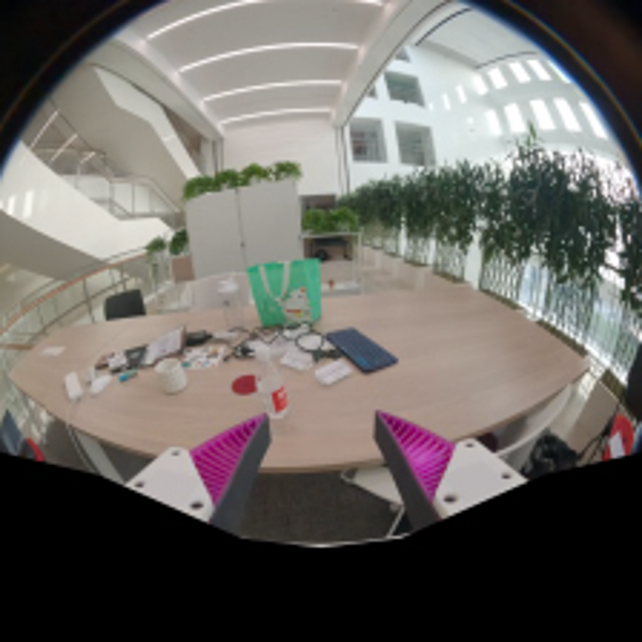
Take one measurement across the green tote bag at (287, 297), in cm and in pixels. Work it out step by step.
True size ≈ 23.1 cm
Edges: (282, 260), (291, 320)
Size in the image = √((291 − 282)² + (320 − 260)²) = 61 px
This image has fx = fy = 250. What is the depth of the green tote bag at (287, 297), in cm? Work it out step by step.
Depth = focal length × true size ÷ size in the image = 250 × 23.1 ÷ 61 = 94.7 cm
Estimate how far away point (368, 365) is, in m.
0.689
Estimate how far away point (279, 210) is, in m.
2.948
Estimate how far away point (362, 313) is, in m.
1.085
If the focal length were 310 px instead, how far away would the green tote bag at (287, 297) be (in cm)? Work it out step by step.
Depth = focal length × true size ÷ size in the image = 310 × 23.1 ÷ 61 = 117.4 cm
